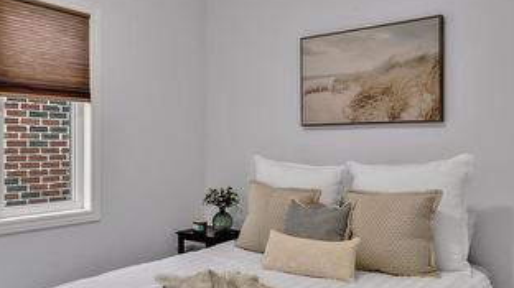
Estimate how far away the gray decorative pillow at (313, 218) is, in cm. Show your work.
Edges: (284, 219), (348, 224)
Actual size ≈ 34.6 cm
Size in the image = √((348 − 284)² + (224 − 219)²) = 64 px
Focal length ≈ 460 px
Distance from the camera = focal length × actual size ÷ size in the image = 460 × 34.6 ÷ 64 = 248.7 cm
